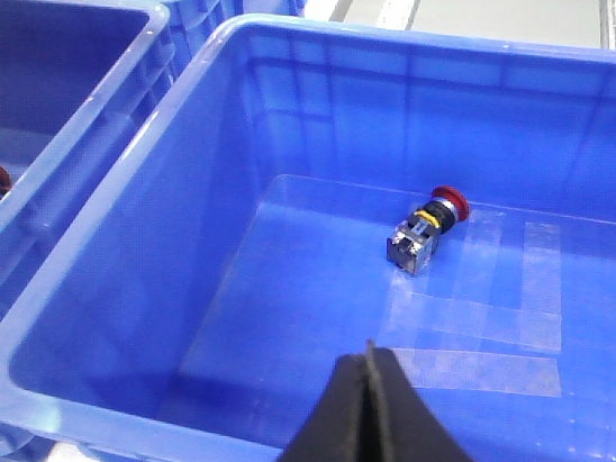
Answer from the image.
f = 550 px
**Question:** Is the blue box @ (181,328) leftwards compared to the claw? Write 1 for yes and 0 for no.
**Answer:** 1

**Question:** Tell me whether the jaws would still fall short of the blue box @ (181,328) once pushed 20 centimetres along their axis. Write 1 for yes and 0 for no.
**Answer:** 1

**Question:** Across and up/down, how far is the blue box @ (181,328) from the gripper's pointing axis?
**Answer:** left 13.3 centimetres and down 13.1 centimetres

